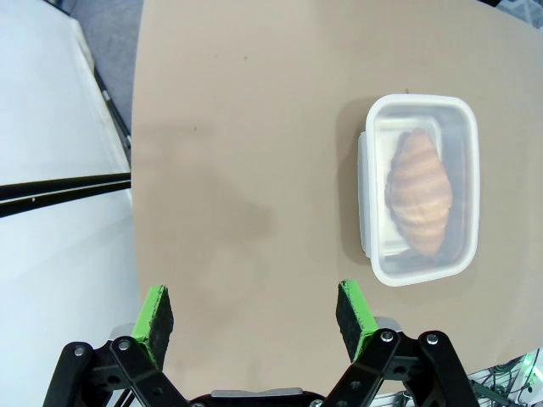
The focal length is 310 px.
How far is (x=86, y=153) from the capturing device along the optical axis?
0.943 meters

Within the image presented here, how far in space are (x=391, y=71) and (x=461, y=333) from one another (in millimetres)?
386

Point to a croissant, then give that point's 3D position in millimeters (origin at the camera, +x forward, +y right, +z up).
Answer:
[419,203], at (338, 176, 5)

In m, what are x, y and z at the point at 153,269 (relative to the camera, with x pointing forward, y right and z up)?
(0.354, -0.144, -0.075)

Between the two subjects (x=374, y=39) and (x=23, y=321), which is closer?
(x=374, y=39)

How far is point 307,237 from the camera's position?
0.350 metres

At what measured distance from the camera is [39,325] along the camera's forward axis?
50.2 centimetres

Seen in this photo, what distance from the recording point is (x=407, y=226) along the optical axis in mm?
339

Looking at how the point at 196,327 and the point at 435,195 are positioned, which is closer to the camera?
the point at 435,195

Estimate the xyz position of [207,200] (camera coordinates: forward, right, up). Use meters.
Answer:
(0.341, -0.071, 0.008)

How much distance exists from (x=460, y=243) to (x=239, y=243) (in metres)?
0.265

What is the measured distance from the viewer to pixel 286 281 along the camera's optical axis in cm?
35.8

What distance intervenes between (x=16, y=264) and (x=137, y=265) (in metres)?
0.408

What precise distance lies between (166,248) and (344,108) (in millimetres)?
261

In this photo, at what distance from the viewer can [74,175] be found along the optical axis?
0.820 meters

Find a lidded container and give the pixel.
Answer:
(422, 187)

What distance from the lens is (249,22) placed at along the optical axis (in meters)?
0.307

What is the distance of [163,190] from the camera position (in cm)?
33.8
